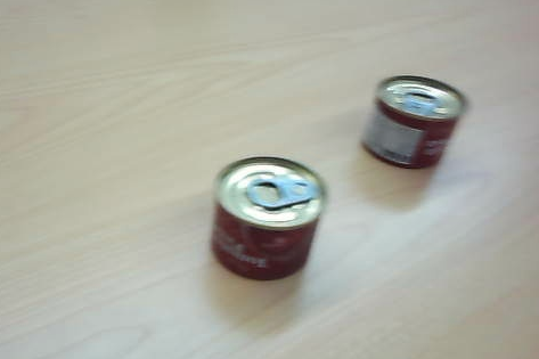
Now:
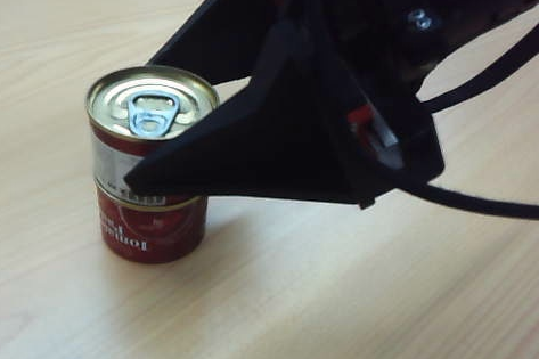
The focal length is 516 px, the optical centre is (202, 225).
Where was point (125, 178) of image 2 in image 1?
moved
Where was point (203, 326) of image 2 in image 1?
out of view
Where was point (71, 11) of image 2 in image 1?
[185, 39]
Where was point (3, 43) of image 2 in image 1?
[123, 66]
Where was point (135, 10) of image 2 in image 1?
[245, 41]
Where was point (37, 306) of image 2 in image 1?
[156, 321]
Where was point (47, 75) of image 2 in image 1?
[163, 99]
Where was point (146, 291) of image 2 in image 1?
[260, 318]
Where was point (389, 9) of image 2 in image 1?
moved
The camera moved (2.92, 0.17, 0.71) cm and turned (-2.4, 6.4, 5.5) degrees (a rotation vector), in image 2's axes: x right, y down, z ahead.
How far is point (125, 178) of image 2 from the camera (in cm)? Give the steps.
Same point in image 1: it moved, so can't triangulate
Depth ≈ 20.3 cm
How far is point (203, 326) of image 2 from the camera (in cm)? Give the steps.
Same point in image 1: out of view, so can't triangulate
Depth ≈ 22.4 cm
